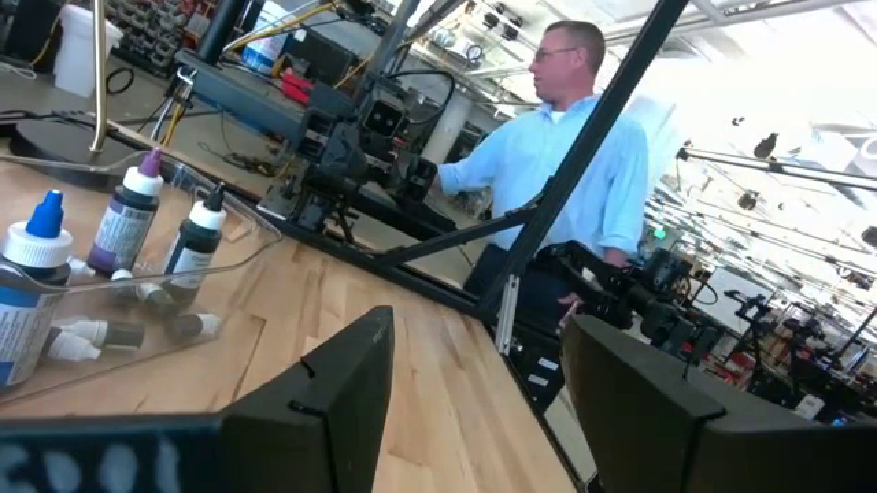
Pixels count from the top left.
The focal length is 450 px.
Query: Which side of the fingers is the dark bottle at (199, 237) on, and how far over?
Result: Left 19.1cm
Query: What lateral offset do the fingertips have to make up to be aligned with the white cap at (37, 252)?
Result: Left 20.6cm
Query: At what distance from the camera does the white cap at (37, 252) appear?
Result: About 21.2cm
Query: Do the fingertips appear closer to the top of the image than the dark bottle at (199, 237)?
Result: No
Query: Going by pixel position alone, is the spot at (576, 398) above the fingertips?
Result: No
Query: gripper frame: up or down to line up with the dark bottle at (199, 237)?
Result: Down
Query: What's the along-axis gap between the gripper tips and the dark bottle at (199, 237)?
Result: About 21.4cm
